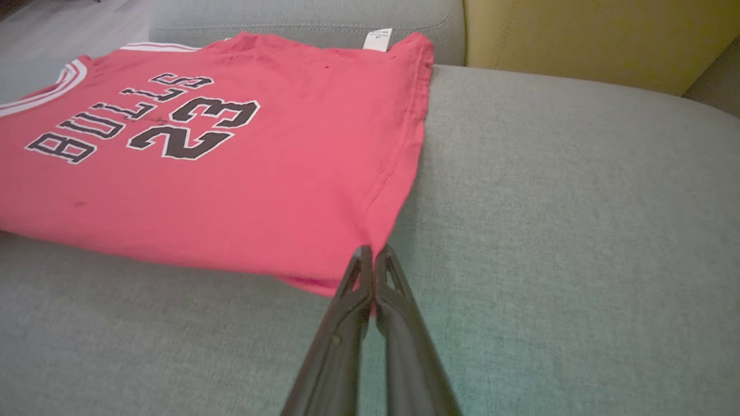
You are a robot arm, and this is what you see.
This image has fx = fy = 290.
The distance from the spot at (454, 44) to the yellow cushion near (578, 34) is 7.0 in.
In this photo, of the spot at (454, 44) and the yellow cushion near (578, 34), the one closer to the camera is the yellow cushion near (578, 34).
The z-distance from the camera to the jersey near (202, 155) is 8.0 in.
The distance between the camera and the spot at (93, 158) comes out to 8.0 in.
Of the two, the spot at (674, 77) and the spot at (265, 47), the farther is the spot at (674, 77).
